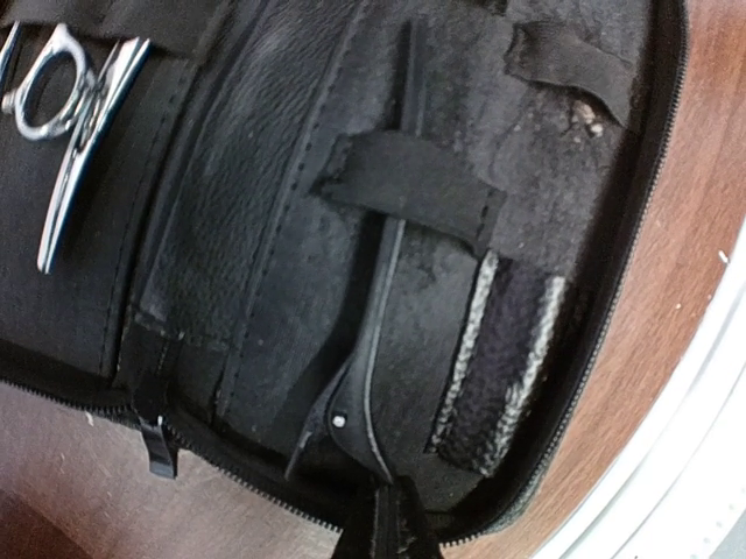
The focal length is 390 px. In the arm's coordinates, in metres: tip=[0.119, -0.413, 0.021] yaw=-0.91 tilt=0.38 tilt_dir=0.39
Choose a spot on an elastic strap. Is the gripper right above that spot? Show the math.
Elastic strap: at (408, 186)
Going straight down, the gripper lands at: (383, 479)
Offset right in the picture ~ 0.003 m
Offset up in the picture ~ 0.075 m
Picture right, in the arm's axes = (cos(yaw), sin(yaw)) = (cos(-0.91), sin(-0.91)) = (0.614, -0.790)
Picture up, in the arm's axes = (-sin(yaw), cos(yaw)) = (0.790, 0.614)
Move = offset right * picture right + offset up * picture up = 0.003 * (0.614, -0.790) + 0.075 * (0.790, 0.614) = (0.061, 0.044) m
New position = tip + move = (0.119, -0.413) + (0.061, 0.044) = (0.180, -0.369) m
Distance to move = sqrt(0.061**2 + 0.044**2) = 0.075 m
Lined up (within 0.02 m)? 0.075 >= 0.02, so no
